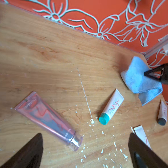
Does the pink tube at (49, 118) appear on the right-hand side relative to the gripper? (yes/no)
No
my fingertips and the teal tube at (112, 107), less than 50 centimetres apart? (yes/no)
Yes
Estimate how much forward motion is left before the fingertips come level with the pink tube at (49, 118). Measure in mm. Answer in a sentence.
The approach depth from the fingertips to the pink tube at (49, 118) is about 97 millimetres.
